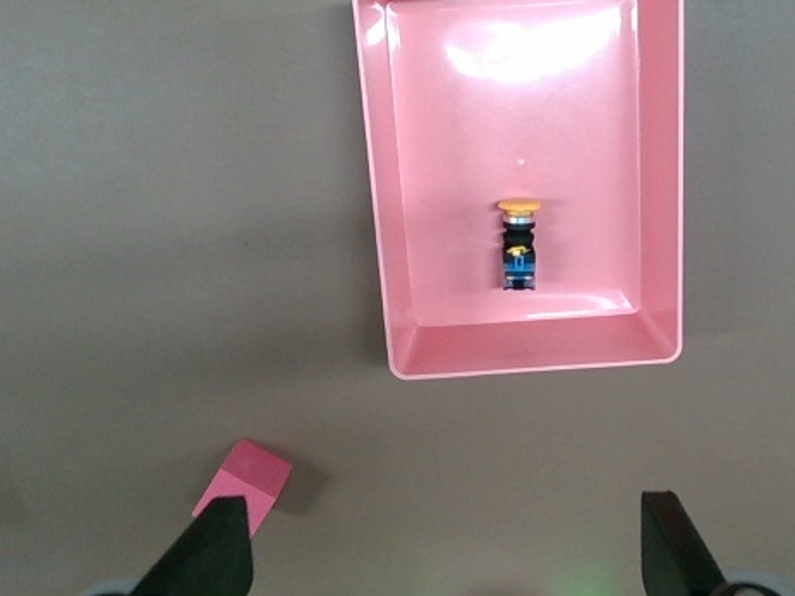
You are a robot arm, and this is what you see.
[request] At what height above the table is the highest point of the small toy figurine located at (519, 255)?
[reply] 4.0 centimetres
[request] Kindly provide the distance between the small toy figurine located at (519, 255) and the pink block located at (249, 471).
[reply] 33.6 centimetres
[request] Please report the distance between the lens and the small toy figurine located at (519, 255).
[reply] 58.8 centimetres
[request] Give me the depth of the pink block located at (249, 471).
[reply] 63.9 centimetres
